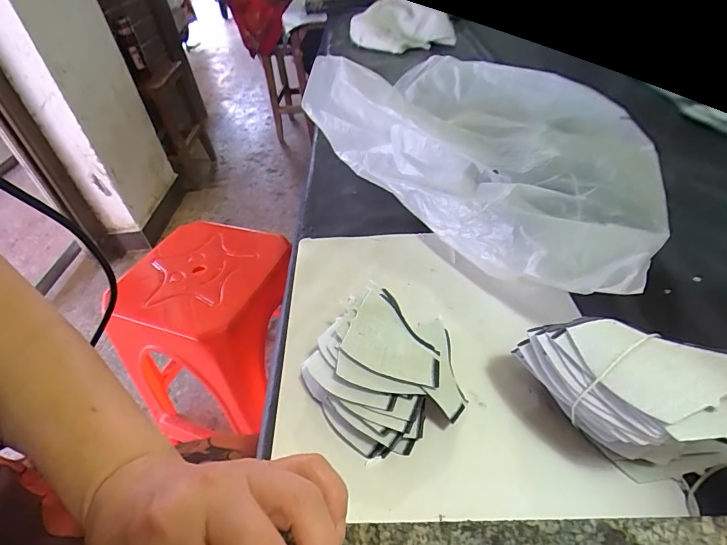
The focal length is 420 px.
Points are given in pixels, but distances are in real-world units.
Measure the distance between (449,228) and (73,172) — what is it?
1.580 meters

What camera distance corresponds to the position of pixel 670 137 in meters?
0.543

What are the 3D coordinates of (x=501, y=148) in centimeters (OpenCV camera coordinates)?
(14.2, -12.7, 42.7)

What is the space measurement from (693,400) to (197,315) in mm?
712

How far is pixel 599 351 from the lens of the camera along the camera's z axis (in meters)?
0.244

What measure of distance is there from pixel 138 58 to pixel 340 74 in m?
1.680

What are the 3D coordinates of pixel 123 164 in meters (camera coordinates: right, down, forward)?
(-0.941, -0.425, 1.629)

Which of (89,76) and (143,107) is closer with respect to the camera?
(89,76)

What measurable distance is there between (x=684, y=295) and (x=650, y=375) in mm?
192

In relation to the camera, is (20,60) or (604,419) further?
(20,60)

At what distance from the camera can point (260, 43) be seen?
199.6 cm

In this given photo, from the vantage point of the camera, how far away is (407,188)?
1.524ft

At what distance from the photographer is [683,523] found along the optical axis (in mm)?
218

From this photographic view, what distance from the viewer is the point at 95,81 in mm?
1450

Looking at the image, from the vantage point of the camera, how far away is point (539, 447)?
0.283 metres

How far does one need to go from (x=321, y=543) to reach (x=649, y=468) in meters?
0.217

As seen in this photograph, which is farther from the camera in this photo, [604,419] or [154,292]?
[154,292]

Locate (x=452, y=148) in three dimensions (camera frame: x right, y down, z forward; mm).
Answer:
(96, -134, 449)

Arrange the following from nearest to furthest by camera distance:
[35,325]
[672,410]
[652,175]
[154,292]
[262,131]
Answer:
[672,410] → [35,325] → [652,175] → [154,292] → [262,131]

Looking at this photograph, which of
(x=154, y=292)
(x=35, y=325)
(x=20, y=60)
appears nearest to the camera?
(x=35, y=325)

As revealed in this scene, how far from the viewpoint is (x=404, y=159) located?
502 mm

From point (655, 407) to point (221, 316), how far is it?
64.8cm

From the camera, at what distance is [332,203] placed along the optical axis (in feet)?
1.727
